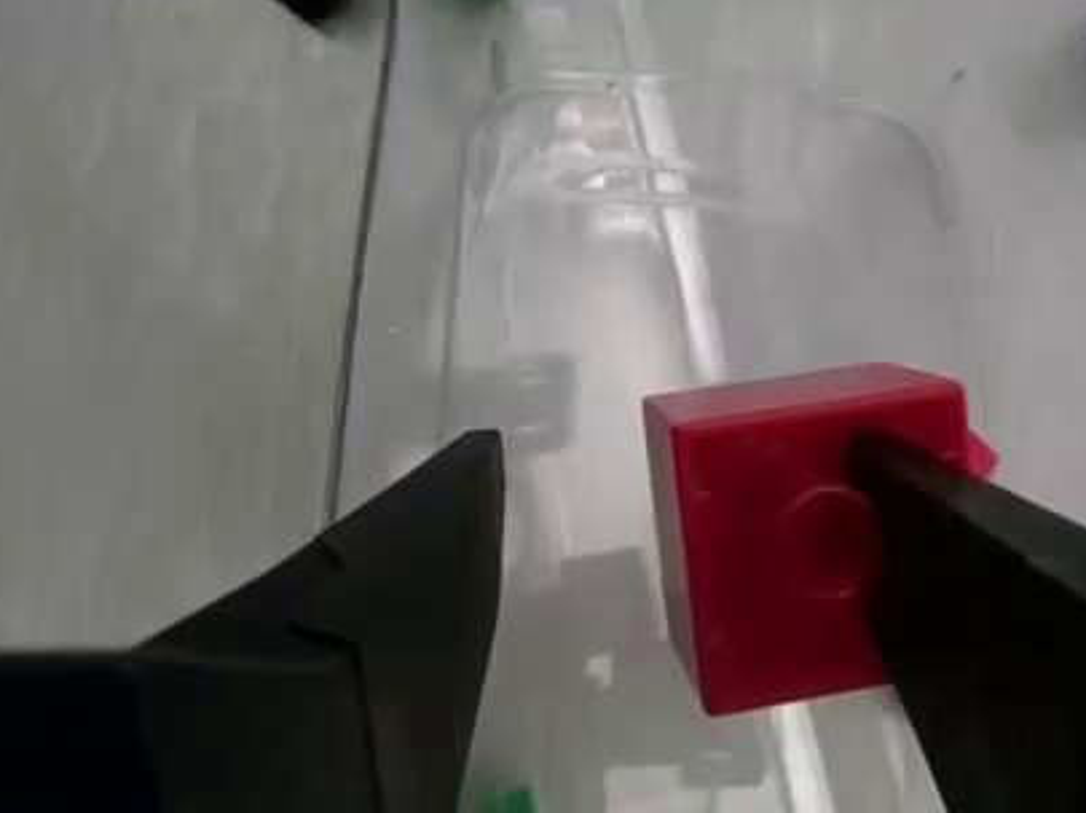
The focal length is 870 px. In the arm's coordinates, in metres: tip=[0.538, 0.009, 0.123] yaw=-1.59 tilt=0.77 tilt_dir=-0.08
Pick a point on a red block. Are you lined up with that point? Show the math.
Red block: at (811, 532)
Spot straight below the gripper: (670, 480)
Gap right in the image ≈ 0.012 m
Gap up in the image ≈ -0.009 m
Image right, in the arm's axes = (cos(yaw), sin(yaw)) = (cos(-1.59), sin(-1.59)) = (-0.019, -1.000)
Image up, in the arm's axes = (-sin(yaw), cos(yaw)) = (1.000, -0.019)
Move = gap right · image right + gap up · image up = 0.012 · (-0.019, -1.000) + (-0.009) · (1.000, -0.019) = (-0.009, -0.012) m
Target = tip + move = (0.538, 0.009) + (-0.009, -0.012) = (0.529, -0.003) m
Length of the move = √((-0.009)² + (-0.012)²) = 0.015 m
Lined up (within 0.02 m)? 0.015 < 0.02, so yes
